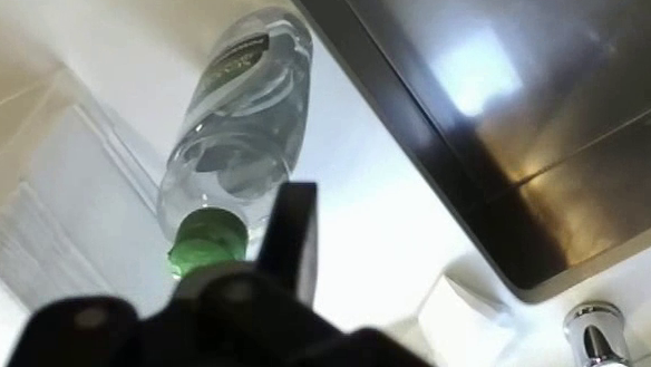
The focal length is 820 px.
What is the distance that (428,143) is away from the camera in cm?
66.6

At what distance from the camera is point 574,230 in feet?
2.273

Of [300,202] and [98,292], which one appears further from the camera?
[98,292]

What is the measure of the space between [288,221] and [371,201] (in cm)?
45.4

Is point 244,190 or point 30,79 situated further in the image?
point 30,79

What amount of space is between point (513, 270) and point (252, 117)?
32.5 centimetres

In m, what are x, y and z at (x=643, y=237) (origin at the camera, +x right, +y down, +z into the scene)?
(0.247, 0.042, 0.622)

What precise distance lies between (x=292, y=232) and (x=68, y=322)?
0.040 m

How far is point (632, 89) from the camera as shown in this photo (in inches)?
28.68

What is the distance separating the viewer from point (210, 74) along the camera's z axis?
46.4 centimetres

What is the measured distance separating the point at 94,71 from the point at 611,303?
422 mm

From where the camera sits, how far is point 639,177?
27.31 inches

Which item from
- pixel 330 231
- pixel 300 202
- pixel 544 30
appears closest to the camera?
pixel 300 202

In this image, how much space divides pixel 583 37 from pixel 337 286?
0.309 metres

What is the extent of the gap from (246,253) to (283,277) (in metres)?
0.229

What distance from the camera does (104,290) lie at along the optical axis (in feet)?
1.608

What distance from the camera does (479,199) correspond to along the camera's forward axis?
0.724 m

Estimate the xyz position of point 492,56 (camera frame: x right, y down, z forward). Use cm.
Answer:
(14.8, -11.3, 71.0)

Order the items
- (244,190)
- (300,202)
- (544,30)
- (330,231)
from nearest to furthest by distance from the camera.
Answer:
(300,202)
(244,190)
(330,231)
(544,30)

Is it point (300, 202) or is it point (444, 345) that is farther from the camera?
point (444, 345)

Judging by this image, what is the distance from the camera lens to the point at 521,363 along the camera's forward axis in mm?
664

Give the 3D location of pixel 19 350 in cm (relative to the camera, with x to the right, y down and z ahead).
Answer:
(-3.8, 2.1, 10.6)

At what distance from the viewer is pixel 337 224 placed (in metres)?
0.603
